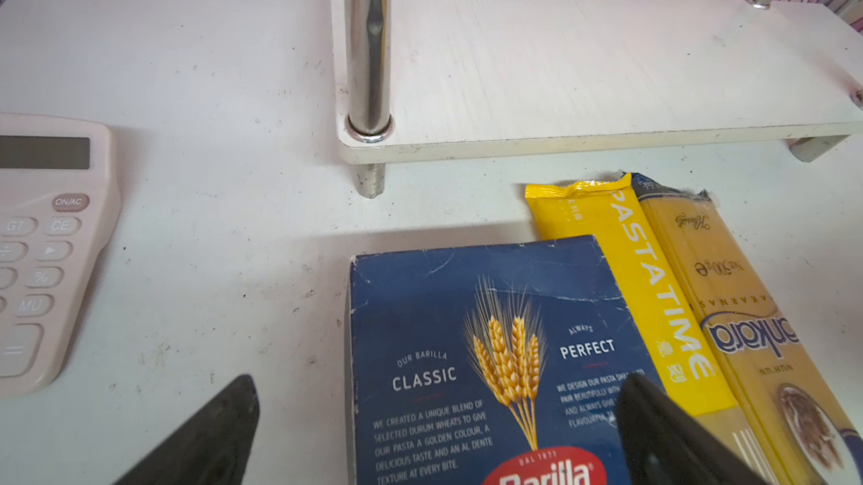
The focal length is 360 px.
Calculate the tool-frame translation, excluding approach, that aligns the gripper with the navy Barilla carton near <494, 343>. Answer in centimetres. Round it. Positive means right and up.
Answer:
[3, -5]
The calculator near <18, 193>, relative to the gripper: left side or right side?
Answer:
left
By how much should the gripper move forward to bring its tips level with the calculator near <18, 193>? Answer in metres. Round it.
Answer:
0.13
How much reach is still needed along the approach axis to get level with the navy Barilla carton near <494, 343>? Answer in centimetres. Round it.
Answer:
6
